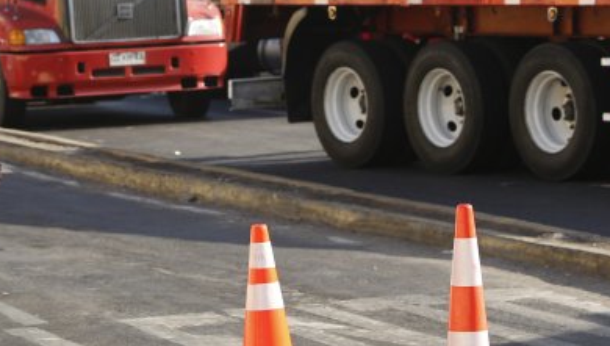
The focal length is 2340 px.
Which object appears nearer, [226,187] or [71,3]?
[226,187]

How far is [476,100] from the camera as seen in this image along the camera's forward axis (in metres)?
17.7

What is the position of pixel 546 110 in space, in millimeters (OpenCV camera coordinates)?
(1795, -466, 17511)

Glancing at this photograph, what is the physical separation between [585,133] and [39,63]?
8.61m

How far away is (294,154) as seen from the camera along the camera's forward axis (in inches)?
812

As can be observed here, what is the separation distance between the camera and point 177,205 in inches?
651

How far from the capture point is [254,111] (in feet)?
87.4

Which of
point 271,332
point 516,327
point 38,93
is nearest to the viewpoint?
point 271,332

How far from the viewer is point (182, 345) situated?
10491mm

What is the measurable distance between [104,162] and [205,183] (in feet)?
6.66

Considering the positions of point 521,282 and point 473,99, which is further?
point 473,99

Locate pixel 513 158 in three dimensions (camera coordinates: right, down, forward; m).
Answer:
(1.61, -0.11, 18.17)

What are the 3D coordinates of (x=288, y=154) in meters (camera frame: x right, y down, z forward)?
(-0.14, -0.17, 20.66)

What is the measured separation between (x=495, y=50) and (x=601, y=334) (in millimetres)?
7401

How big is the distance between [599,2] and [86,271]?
196 inches

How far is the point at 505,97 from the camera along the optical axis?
58.7ft

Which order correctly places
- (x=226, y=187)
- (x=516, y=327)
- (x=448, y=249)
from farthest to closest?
1. (x=226, y=187)
2. (x=448, y=249)
3. (x=516, y=327)

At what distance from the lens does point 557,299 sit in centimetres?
1177

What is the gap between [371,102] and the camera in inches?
736

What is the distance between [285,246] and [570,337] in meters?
3.72

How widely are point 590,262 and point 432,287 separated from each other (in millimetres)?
919

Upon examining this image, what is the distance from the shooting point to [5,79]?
24181 millimetres

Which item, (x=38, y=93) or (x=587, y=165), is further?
(x=38, y=93)
